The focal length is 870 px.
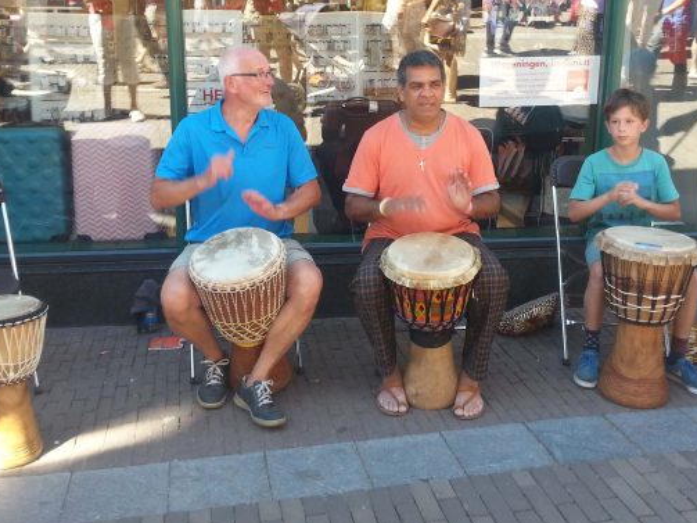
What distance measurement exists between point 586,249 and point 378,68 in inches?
69.6

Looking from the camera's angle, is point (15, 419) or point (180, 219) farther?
point (180, 219)

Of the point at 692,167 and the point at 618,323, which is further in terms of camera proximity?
the point at 692,167

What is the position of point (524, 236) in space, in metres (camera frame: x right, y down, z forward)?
(1.09, -0.15, 5.36)

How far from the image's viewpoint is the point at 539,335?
4891 millimetres

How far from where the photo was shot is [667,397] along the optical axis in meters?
4.00

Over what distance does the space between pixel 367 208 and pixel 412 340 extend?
642mm

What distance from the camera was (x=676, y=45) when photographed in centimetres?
532

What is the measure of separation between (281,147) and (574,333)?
2031 mm

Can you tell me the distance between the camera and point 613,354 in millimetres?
4037

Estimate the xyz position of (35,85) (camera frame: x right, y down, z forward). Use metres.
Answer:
(-1.79, -1.01, 5.03)

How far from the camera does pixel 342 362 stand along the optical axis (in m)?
4.53

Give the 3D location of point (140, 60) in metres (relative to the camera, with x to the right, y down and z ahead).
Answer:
(-1.19, -1.15, 5.01)

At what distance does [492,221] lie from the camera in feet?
17.6

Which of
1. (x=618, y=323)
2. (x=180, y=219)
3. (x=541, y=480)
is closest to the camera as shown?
(x=541, y=480)

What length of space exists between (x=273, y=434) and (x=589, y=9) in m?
3.19

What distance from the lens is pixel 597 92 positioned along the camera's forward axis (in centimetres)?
523

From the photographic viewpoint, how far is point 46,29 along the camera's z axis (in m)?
4.98

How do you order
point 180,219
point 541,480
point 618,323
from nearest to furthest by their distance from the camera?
point 541,480
point 618,323
point 180,219

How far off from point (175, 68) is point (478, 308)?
2192mm

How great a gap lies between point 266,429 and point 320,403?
0.37 metres

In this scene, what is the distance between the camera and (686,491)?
3265mm

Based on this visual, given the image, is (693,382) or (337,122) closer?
(693,382)
